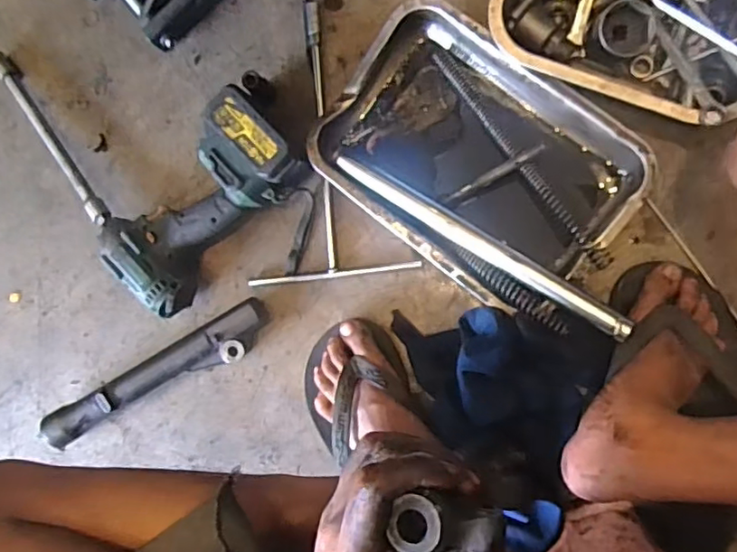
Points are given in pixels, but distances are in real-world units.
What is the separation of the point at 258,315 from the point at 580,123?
39.8cm

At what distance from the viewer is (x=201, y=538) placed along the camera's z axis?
0.409m

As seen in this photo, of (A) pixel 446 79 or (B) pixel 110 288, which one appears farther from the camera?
(B) pixel 110 288

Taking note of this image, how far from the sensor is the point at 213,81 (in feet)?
2.311

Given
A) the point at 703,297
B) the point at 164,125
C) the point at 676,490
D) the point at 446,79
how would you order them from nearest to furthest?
the point at 676,490
the point at 703,297
the point at 446,79
the point at 164,125

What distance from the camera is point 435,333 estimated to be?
65.4 centimetres

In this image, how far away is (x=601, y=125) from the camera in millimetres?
580

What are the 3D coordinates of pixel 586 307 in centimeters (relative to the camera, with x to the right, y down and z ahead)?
(20.3, 2.9, 55.3)

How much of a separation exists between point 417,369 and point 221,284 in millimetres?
251

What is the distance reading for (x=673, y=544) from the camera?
0.626 m

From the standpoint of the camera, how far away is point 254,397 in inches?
27.36

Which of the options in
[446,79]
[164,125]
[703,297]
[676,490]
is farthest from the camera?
[164,125]

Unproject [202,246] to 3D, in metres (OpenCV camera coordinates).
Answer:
(-0.192, -0.034, 0.685)

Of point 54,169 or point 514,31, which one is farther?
point 54,169

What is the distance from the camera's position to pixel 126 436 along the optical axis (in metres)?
0.727

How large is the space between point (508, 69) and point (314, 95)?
22.0 cm

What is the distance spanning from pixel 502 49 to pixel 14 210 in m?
0.620

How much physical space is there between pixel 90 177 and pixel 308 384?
36.6 centimetres

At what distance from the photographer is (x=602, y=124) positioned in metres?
0.579

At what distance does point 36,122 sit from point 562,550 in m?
0.757

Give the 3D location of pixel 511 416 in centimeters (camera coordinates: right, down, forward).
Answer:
(13.9, 13.7, 58.0)

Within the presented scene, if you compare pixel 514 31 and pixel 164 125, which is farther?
pixel 164 125

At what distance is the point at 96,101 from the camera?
73.4cm
